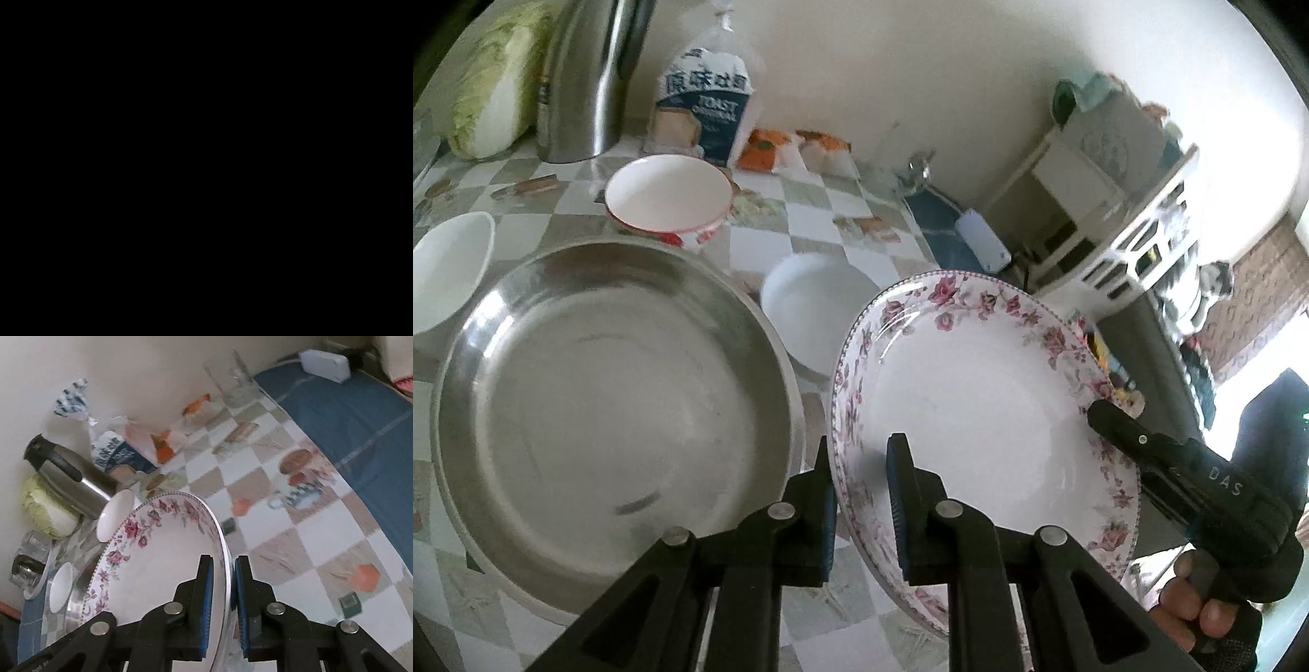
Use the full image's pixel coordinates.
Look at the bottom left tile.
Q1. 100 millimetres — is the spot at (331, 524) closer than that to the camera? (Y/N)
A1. N

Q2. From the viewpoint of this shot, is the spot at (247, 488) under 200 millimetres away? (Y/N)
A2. N

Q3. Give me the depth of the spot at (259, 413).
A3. 446 millimetres

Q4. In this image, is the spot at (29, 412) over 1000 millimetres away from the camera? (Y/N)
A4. N

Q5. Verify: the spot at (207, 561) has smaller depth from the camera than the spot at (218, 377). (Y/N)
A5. Y

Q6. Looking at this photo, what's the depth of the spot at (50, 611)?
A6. 522 millimetres

